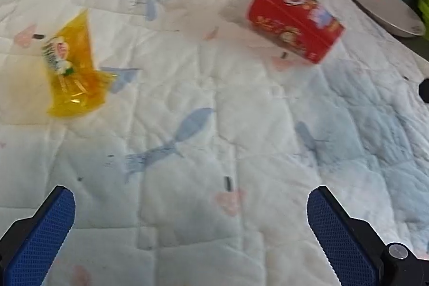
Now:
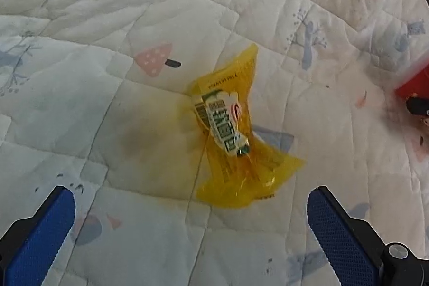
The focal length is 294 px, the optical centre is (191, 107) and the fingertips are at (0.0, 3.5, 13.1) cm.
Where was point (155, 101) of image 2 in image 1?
[28, 64]
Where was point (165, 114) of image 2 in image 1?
[34, 70]
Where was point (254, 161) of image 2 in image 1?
[85, 82]
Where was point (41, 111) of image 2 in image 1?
out of view
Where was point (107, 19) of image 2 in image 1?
out of view
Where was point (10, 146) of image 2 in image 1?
out of view
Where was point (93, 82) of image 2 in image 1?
out of view
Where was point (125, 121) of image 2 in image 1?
[9, 80]
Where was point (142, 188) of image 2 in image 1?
[21, 121]
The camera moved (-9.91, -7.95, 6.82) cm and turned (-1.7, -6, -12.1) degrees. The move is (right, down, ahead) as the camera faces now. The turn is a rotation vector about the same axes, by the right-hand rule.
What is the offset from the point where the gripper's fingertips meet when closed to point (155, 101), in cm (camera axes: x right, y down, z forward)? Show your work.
Match in image 1: (28, 64)
Lens distortion: too large to triangulate
Depth by eye: about 21.3 cm
Right of the camera = (x - centre x) * depth / focal length = (155 - 191) * 21.3 / 294 = -2.6 cm
Down from the camera = (y - centre y) * depth / focal length = (101 - 107) * 21.3 / 294 = -0.4 cm
Offset = (right, down, depth) - fingertips = (-2.6, -0.4, 21.3) - (0.0, 3.5, 13.1) = (-2.6, -3.9, 8.2) cm
Between the fingers? no
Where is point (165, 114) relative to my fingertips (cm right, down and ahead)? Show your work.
Match in image 1: (34, 70)
Lens distortion: too large to triangulate
Depth by eye: about 21.3 cm
Right of the camera = (x - centre x) * depth / focal length = (165 - 191) * 21.3 / 294 = -1.9 cm
Down from the camera = (y - centre y) * depth / focal length = (114 - 107) * 21.3 / 294 = 0.5 cm
Offset = (right, down, depth) - fingertips = (-1.9, 0.5, 21.3) - (0.0, 3.5, 13.1) = (-1.9, -3.0, 8.2) cm
Between the fingers? no
